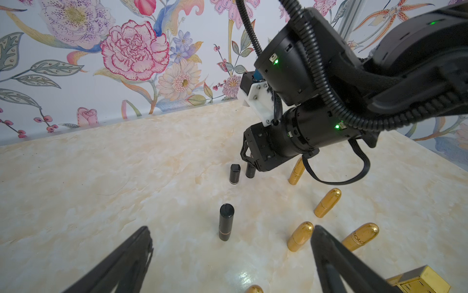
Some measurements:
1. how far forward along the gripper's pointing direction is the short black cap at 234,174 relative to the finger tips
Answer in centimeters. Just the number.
20.4
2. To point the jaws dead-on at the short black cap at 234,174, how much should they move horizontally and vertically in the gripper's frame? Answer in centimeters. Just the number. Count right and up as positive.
[0.6, -11.3]
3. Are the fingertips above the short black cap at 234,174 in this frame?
no
